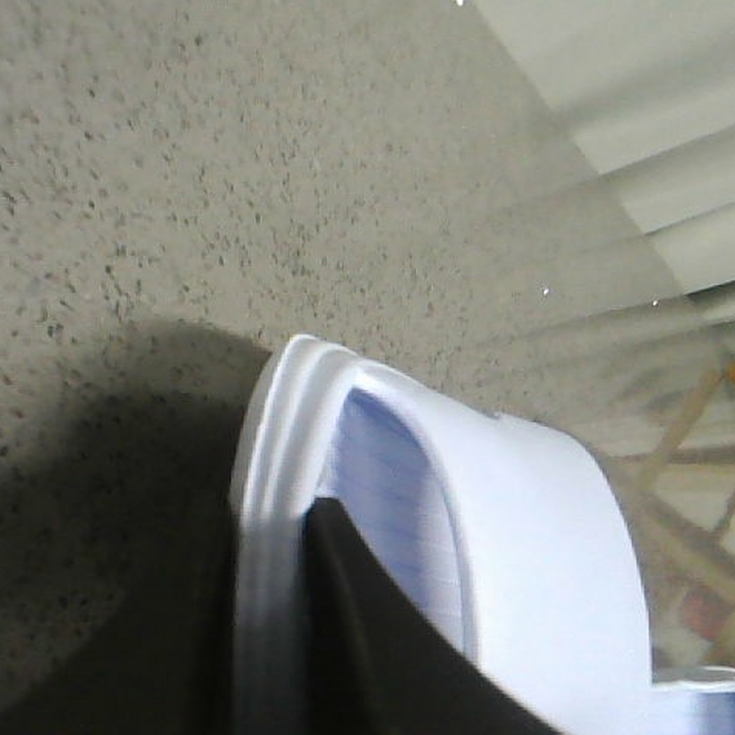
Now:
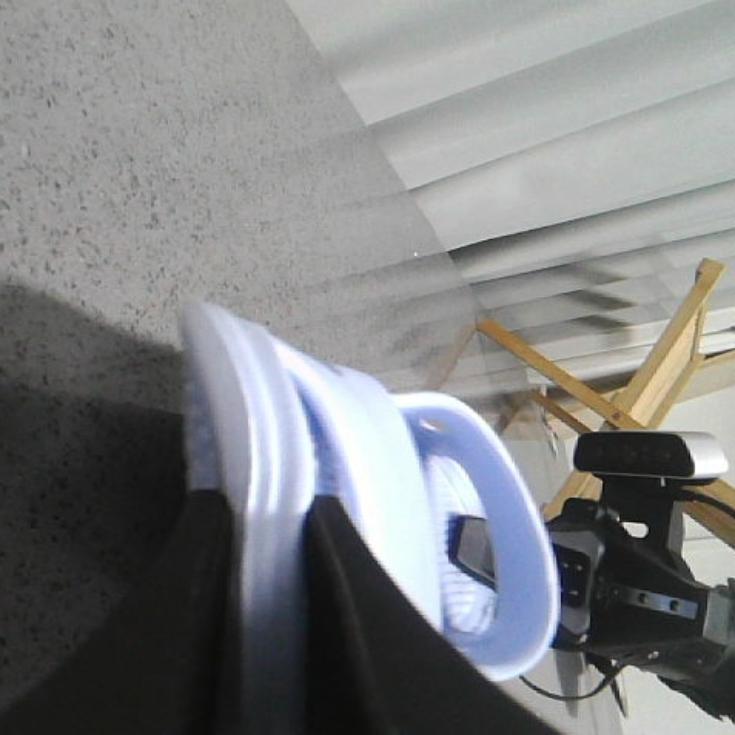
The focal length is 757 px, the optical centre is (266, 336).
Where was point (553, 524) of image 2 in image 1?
out of view
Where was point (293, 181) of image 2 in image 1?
[534, 242]
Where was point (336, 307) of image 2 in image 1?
[578, 363]
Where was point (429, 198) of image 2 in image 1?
[667, 241]
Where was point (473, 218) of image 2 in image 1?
[717, 258]
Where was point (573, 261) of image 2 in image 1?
out of view
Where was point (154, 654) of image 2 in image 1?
on the gripper
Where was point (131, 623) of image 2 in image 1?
on the gripper
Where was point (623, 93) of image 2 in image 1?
out of view
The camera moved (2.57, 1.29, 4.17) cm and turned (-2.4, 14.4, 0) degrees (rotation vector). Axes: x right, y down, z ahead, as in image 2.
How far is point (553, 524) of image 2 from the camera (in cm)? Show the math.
Same point in image 1: out of view, so can't triangulate
Depth by eye ~ 40.4 cm
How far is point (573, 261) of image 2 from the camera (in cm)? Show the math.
Same point in image 1: out of view, so can't triangulate
Depth by eye ~ 93.8 cm
